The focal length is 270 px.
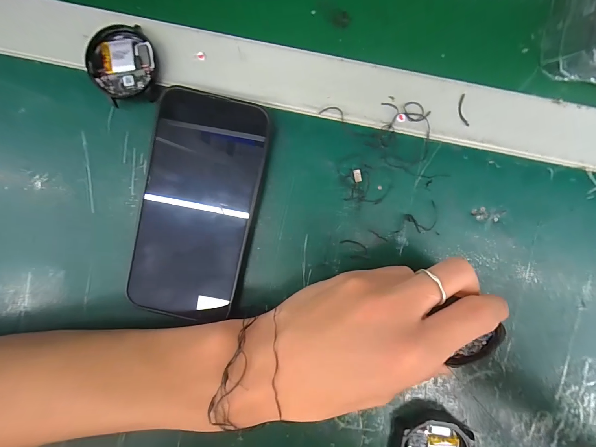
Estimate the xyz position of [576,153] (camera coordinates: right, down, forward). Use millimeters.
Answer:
(187, -47, 180)

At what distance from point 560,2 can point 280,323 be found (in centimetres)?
27.6

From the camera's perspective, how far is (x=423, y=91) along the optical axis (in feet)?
0.592

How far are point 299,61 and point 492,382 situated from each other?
0.860ft

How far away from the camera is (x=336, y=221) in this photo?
18.7 cm

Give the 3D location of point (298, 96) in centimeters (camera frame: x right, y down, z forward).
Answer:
(0.0, -8.5, 18.1)

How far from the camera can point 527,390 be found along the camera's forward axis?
0.194 m

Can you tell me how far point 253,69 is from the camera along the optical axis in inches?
7.01

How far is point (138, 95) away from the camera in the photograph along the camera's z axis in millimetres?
175

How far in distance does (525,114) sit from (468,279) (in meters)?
0.125

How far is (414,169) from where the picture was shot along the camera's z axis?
0.603 ft

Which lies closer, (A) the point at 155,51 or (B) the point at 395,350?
(B) the point at 395,350

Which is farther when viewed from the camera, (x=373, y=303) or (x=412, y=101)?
(x=412, y=101)

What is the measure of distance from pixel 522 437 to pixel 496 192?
18.1 cm

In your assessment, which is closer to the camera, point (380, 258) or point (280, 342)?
point (280, 342)

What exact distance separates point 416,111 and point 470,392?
0.665ft

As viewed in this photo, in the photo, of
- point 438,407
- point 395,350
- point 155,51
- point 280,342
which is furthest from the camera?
point 438,407

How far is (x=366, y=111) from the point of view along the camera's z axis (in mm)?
180

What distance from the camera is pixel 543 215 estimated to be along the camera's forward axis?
186mm

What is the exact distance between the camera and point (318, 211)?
187mm

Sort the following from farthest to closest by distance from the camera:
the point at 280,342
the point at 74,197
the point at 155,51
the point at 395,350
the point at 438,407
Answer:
the point at 74,197 > the point at 438,407 > the point at 155,51 > the point at 280,342 > the point at 395,350

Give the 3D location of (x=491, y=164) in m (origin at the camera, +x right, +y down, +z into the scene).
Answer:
(0.132, -0.040, 0.183)

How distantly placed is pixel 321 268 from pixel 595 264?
0.191 m
